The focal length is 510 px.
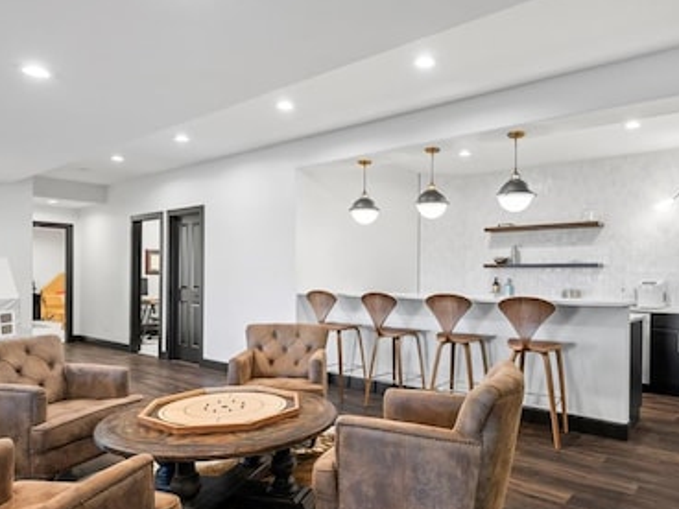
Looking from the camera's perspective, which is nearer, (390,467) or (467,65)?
(390,467)

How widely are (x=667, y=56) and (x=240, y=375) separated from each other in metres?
3.80

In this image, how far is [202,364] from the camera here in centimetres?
713

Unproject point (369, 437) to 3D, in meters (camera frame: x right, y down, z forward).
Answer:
(0.14, 0.79, 2.18)

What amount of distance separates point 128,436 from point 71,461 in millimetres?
953

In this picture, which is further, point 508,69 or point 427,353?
point 427,353

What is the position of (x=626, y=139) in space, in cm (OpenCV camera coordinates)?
(309, -124, 522)

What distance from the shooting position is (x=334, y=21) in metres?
2.55

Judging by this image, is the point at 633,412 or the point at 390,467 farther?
the point at 633,412

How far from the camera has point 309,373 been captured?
3.95 meters

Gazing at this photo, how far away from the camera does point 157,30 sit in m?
2.75

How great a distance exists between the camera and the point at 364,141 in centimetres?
519

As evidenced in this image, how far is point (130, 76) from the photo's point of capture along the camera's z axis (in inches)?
134

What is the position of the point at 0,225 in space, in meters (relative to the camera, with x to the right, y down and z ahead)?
(-4.68, -0.39, 7.72)

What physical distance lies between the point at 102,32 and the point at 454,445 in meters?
2.65

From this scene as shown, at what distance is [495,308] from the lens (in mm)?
4508

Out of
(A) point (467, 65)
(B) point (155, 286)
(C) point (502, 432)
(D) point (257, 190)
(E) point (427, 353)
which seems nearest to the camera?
(C) point (502, 432)

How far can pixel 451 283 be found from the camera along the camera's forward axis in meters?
7.57

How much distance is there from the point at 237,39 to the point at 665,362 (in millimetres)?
5188

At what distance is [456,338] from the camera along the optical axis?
433 centimetres

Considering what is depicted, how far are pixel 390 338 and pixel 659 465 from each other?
8.81ft

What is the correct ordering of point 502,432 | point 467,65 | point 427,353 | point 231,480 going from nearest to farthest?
point 502,432
point 231,480
point 467,65
point 427,353

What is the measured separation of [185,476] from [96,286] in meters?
7.30
